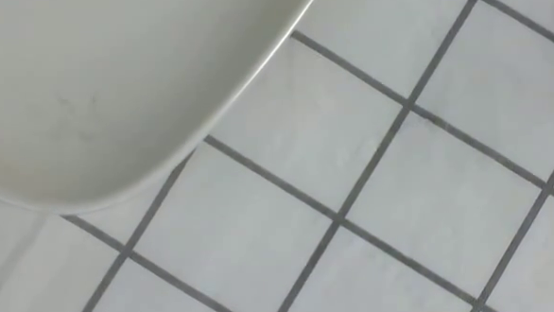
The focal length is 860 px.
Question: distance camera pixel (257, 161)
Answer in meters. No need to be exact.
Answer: 0.26 m

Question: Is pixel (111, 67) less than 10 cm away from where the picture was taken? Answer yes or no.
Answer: no

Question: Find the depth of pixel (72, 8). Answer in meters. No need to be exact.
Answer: 0.26 m

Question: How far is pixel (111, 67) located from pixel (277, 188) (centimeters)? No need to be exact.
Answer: 6 cm

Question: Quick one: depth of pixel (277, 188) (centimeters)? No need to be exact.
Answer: 26 cm

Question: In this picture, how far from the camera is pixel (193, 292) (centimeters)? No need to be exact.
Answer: 26 cm

